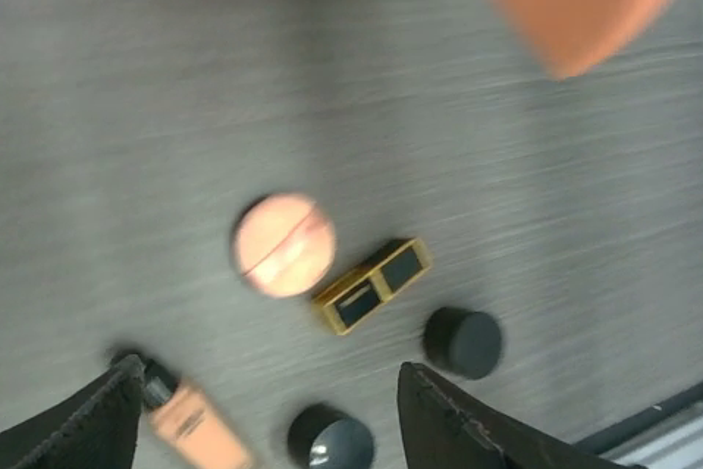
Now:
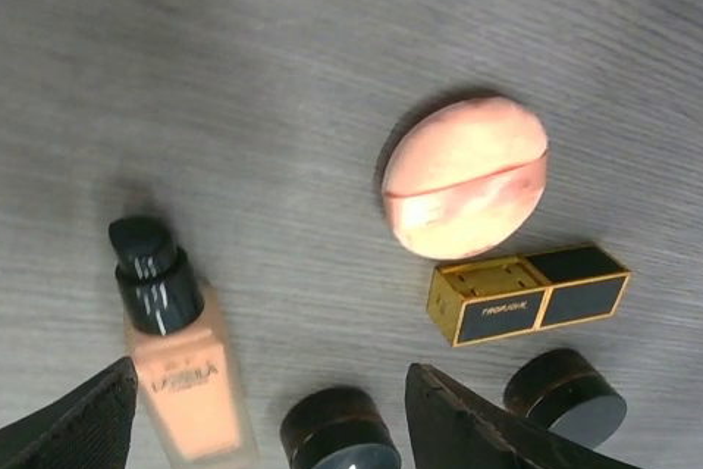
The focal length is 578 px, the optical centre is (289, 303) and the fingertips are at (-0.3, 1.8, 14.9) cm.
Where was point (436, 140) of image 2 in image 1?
[248, 234]
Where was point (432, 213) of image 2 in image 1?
[274, 269]
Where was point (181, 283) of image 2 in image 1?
[159, 371]
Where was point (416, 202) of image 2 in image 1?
[260, 268]
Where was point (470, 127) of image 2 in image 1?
[260, 218]
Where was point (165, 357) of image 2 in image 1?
[170, 416]
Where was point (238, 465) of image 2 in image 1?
out of view
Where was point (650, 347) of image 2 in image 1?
[502, 278]
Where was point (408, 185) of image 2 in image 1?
[250, 263]
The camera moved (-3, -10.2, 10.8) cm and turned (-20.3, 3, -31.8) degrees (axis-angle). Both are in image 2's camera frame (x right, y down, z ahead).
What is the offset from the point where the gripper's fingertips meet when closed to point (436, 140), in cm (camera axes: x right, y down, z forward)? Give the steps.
In image 1: (248, 234)
Lens distortion: small
Without the rotation = (248, 234) rotated by (20.3, -3, 31.8) degrees = (320, -4)
Shift in y = -4 - 140 = -144 px
Pixels from centre = -4 - 303 = -307 px
Depth = (focal length * move down - pixels from centre * move ahead) / shift = (578 * (-10.2) - (-307) * 10.8) / (-144) = (-5895.6 - (-3315.6)) / (-144) = -2580 / (-144) = 17.9 cm
Right of the camera = (x - centre x) * depth / focal length = (436 - 289) * 17.9 / 578 = 4.6 cm
Down from the camera = (y - centre y) * depth / focal length = (140 - 303) * 17.9 / 578 = -5.0 cm
From the fingertips = (right, down, depth) - fingertips = (4.6, -5.0, 17.9) - (-0.3, 1.8, 14.9) = (4.9, -6.8, 3.0) cm
Between the fingers? no
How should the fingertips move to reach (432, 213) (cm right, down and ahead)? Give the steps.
In image 1: (274, 269)
Lens distortion: small
Without the rotation = (274, 269) rotated by (20.3, -3, 31.8) degrees = (324, 49)
Shift in y = 49 - 213 = -164 px
Pixels from centre = 49 - 303 = -254 px
Depth = (focal length * move down - pixels from centre * move ahead) / shift = (578 * (-10.2) - (-254) * 10.8) / (-164) = (-5895.6 - (-2743.2)) / (-164) = -3152.4 / (-164) = 19.2 cm
Right of the camera = (x - centre x) * depth / focal length = (432 - 289) * 19.2 / 578 = 4.8 cm
Down from the camera = (y - centre y) * depth / focal length = (213 - 303) * 19.2 / 578 = -3.0 cm
From the fingertips = (right, down, depth) - fingertips = (4.8, -3.0, 19.2) - (-0.3, 1.8, 14.9) = (5.1, -4.8, 4.3) cm
Between the fingers? no
